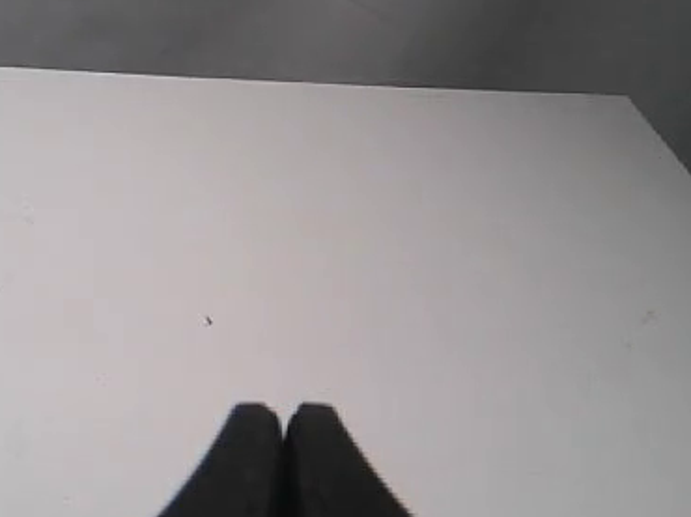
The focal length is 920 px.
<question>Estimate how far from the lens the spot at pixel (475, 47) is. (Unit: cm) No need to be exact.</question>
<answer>92</answer>
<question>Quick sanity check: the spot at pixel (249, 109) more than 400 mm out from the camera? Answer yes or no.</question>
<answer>Yes.</answer>
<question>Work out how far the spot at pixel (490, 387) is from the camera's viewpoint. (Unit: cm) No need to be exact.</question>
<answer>42</answer>
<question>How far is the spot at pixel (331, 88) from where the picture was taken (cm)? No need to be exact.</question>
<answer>67</answer>
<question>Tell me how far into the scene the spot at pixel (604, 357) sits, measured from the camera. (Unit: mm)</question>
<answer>446</answer>
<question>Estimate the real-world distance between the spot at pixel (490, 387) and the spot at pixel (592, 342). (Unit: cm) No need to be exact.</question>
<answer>7</answer>
